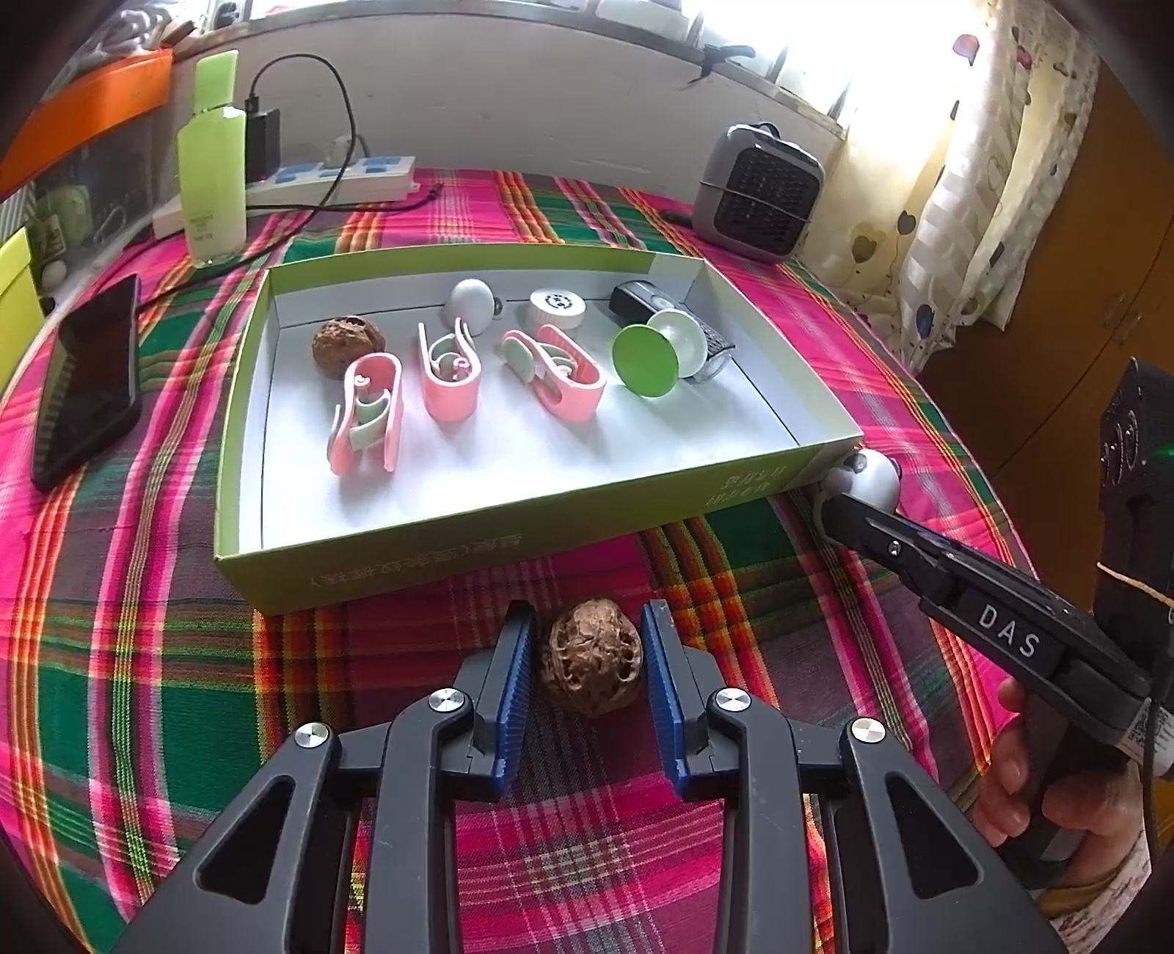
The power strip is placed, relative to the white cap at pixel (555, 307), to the left in this shot.
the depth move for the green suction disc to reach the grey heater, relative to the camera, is farther
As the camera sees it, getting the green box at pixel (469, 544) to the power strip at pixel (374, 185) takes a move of 14 cm to the left, 26 cm up and 15 cm forward.
